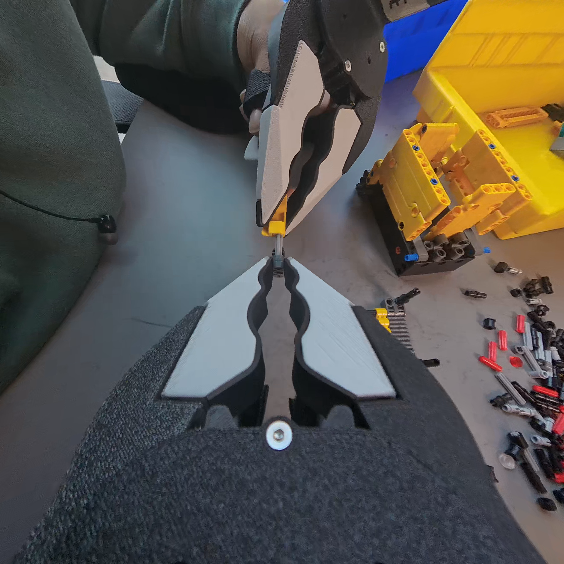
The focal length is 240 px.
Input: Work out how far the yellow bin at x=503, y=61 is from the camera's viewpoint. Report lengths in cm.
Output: Roughly 26.7cm.
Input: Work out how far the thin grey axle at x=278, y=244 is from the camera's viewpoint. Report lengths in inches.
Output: Roughly 5.8in.
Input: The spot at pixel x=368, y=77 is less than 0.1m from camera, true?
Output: No.
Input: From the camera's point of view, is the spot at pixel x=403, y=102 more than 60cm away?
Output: No.
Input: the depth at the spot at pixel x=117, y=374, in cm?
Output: Roughly 15.6cm.
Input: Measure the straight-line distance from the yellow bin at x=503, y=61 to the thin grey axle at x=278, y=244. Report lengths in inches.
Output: Roughly 14.2in.
